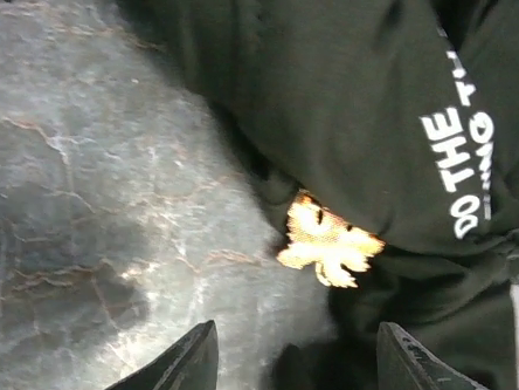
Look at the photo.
Swinging the camera to the right, is the white lettering lost from view later or earlier than the middle of the current shot?
a. later b. earlier
-> a
Reading the scene left to right like a line of text, which comes first, the brooch or the white lettering?
a. the white lettering b. the brooch
-> b
